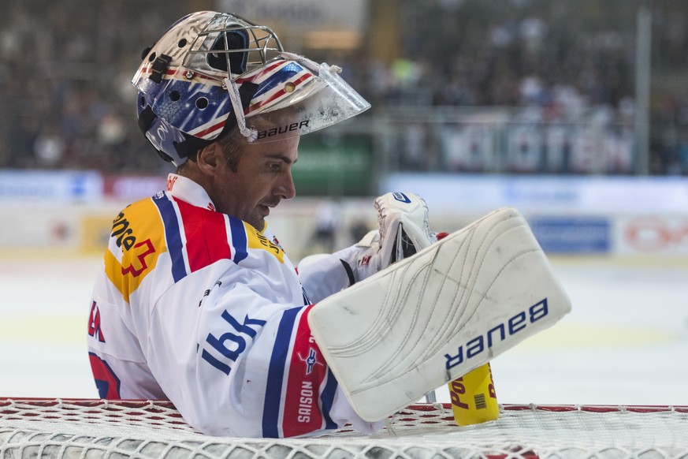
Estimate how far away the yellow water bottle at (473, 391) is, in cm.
397.9
